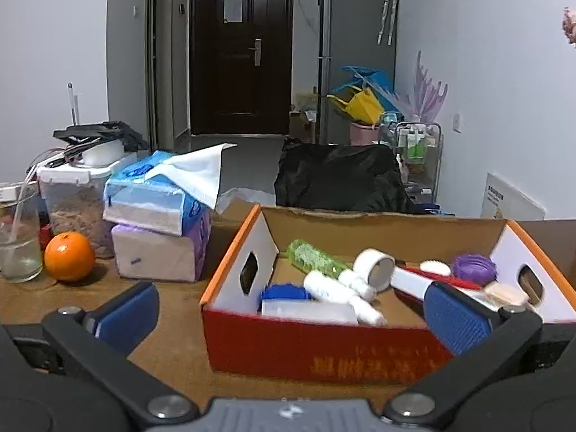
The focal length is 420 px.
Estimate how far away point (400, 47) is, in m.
2.79
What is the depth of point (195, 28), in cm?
442.4
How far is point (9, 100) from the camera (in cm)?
242.2
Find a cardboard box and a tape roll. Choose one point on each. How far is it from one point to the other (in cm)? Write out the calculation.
Cardboard box: pixel (401, 352), depth ≈ 29.5 cm
Tape roll: pixel (373, 264), depth ≈ 43.8 cm
Offset across the image ≈ 4.3 cm
Depth offset = 43.8 - 29.5 = 14.3 cm
Straight-line distance = sqrt(offset across the image^2 + depth offset^2) = sqrt(4.3^2 + 14.3^2) = 14.9 cm
